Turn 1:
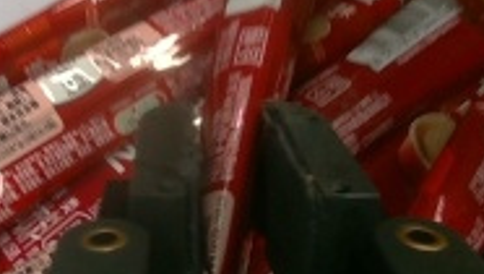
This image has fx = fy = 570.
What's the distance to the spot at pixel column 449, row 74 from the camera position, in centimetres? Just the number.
13.5
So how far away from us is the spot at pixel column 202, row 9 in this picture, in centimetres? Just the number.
13.5
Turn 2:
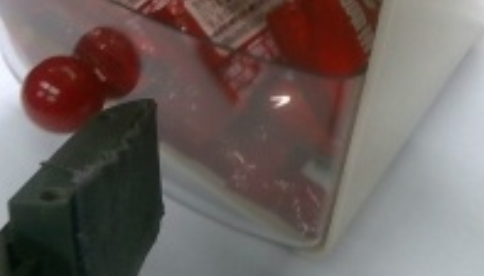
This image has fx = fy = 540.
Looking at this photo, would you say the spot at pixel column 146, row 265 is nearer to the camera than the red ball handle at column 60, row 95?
no
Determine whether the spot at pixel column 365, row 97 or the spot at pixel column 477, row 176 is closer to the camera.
spot at pixel column 365, row 97
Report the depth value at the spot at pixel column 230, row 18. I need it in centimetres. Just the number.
11.4
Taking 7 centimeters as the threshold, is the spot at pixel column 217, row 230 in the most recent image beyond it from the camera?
yes
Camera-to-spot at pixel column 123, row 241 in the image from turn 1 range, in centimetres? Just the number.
6.6
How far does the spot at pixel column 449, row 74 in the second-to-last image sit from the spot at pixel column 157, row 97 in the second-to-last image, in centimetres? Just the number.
6.7
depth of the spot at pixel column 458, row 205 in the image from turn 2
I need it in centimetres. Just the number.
16.9
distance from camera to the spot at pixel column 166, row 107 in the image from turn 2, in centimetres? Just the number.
13.4
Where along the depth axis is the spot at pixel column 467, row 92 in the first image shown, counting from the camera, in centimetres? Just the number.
13.5
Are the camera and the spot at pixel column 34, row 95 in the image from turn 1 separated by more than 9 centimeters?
yes
